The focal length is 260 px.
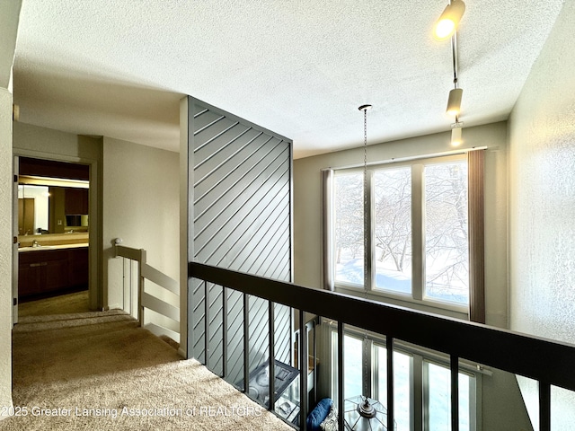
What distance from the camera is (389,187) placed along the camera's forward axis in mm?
3914

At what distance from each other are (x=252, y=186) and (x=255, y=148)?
0.47m

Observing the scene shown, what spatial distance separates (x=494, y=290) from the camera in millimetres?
2996

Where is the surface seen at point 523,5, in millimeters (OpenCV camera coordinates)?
(1219, -1084, 1319)

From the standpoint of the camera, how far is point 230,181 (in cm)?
278

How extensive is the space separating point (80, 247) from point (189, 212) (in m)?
3.81

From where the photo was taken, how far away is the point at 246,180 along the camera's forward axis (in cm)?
300

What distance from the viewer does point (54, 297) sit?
4156 millimetres

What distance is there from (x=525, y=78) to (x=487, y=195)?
1.44m

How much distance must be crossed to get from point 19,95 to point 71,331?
233 cm

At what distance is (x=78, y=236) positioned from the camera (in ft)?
16.1

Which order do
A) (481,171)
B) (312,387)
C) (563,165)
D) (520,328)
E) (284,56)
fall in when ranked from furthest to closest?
(312,387), (481,171), (520,328), (284,56), (563,165)

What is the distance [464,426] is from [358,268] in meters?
2.31

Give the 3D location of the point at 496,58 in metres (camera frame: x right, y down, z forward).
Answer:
(1.45, -1.09, 1.77)

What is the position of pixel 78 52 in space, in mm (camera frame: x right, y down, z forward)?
(-1389, -1084, 1697)

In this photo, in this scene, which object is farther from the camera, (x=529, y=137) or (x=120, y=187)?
(x=120, y=187)

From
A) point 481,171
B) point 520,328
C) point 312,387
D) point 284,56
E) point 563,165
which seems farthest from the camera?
point 312,387

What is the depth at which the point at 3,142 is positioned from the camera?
4.57 ft

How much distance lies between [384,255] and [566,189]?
106 inches

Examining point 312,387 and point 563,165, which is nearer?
point 563,165

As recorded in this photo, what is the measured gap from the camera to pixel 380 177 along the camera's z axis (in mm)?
4016

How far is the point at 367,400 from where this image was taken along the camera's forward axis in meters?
2.55

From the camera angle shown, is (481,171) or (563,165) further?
(481,171)
